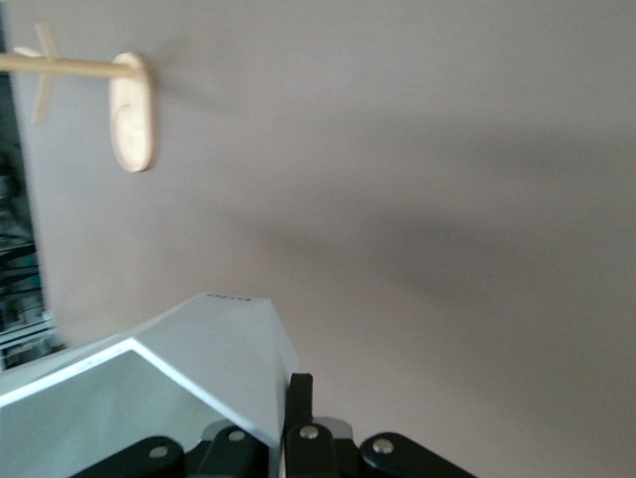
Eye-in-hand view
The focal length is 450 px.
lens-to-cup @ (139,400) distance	17.7 cm
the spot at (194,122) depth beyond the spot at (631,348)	36.0 cm
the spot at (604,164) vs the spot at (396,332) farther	The spot at (396,332)
